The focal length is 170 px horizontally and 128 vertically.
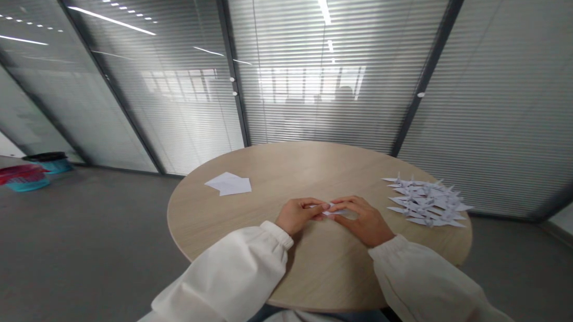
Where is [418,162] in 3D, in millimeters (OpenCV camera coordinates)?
(862, 15, 1047)

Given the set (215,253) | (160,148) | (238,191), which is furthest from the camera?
(160,148)

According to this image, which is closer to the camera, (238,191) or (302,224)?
(302,224)

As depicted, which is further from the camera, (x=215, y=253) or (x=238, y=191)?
(x=238, y=191)

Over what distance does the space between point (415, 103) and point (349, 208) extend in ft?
3.402

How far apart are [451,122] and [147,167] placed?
2864mm

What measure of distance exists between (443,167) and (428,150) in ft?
0.635

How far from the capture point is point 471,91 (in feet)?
2.763

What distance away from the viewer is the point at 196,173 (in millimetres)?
611

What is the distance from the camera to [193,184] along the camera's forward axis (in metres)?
0.538

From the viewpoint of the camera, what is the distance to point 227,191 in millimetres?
494

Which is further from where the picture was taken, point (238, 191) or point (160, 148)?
point (160, 148)

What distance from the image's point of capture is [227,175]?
58.7 centimetres

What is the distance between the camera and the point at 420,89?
871 mm

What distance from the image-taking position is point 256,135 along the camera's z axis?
1343 millimetres

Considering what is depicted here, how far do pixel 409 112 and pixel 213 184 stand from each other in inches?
45.03

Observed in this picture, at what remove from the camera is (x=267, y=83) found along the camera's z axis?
717.6 cm

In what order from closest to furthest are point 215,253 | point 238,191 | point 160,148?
1. point 215,253
2. point 238,191
3. point 160,148

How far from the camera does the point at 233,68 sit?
105.0cm

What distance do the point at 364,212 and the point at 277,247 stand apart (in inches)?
6.41

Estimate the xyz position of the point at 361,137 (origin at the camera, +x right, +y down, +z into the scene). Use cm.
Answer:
(71.9, -29.8, 155.6)

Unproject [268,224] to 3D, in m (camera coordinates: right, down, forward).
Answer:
(-0.031, 0.147, 0.294)

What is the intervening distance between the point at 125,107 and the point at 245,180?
1808 millimetres
